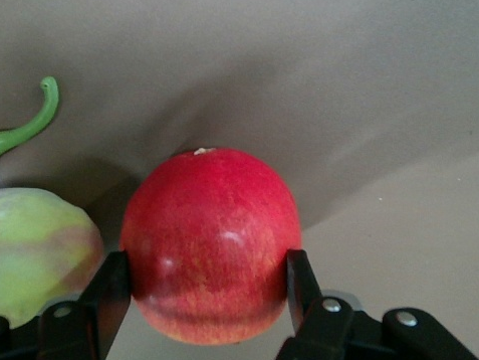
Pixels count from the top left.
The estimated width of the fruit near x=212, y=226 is 6.5 cm.
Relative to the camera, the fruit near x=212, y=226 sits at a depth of 13.1 cm.
